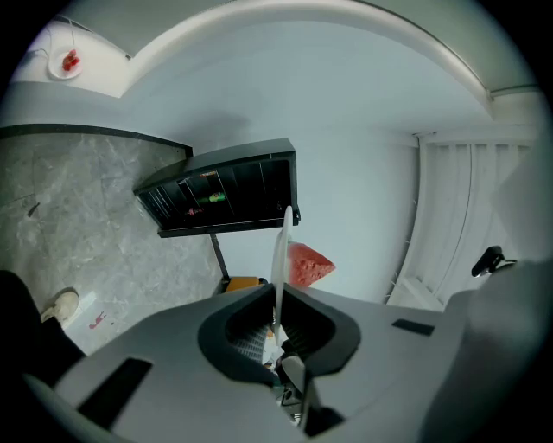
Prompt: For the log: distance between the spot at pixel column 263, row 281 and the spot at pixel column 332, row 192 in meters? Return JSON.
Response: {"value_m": 1.32}

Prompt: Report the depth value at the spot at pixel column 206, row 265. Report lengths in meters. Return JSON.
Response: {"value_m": 1.31}

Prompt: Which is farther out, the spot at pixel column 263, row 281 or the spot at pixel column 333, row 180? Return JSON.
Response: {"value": "spot at pixel column 263, row 281"}

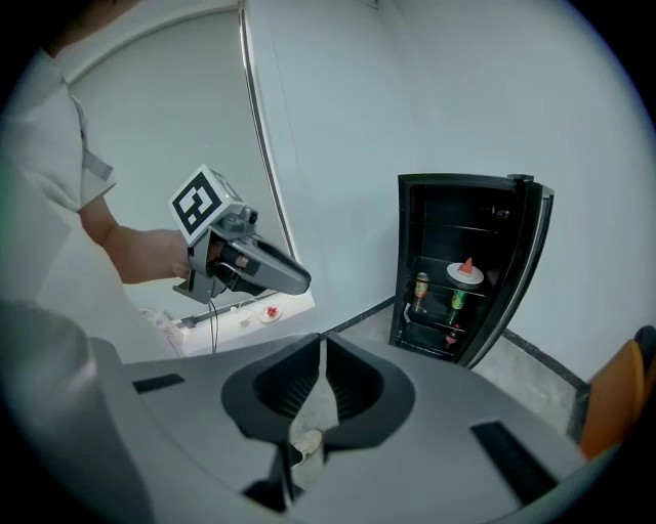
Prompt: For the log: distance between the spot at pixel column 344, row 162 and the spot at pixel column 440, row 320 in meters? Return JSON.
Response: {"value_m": 0.95}

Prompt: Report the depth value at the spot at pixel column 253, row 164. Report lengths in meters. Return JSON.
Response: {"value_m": 0.67}

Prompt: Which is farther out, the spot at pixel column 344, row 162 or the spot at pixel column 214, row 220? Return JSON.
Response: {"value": "spot at pixel column 344, row 162"}

